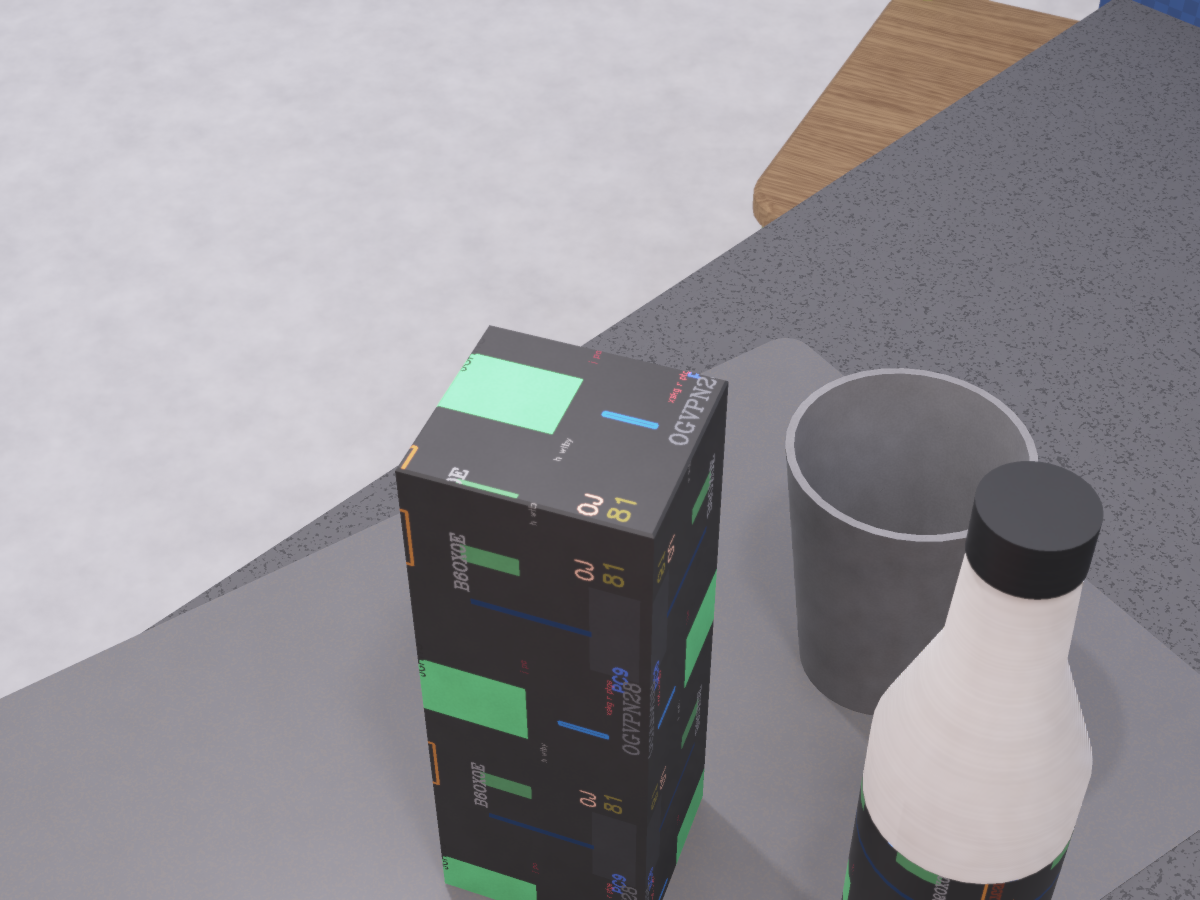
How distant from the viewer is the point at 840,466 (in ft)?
2.12

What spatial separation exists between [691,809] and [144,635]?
23.1 centimetres

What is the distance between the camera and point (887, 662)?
0.62 m

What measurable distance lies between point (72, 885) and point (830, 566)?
0.938 ft

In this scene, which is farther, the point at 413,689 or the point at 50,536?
the point at 50,536

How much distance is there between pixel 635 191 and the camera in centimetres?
224.2

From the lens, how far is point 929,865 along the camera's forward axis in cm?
46.9

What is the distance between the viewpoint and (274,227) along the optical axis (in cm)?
218.9

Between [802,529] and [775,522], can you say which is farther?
[775,522]

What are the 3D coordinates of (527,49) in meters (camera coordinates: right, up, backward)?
(-0.105, 0.580, -2.499)

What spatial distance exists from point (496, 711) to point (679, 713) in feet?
0.20

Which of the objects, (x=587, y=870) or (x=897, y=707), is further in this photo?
(x=587, y=870)

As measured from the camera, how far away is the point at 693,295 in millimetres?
837

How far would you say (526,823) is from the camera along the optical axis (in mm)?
555

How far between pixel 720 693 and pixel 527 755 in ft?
0.48

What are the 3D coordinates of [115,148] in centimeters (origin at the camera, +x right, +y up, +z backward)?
(-65.1, 40.5, -232.0)

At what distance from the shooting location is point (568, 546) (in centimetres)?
45.7
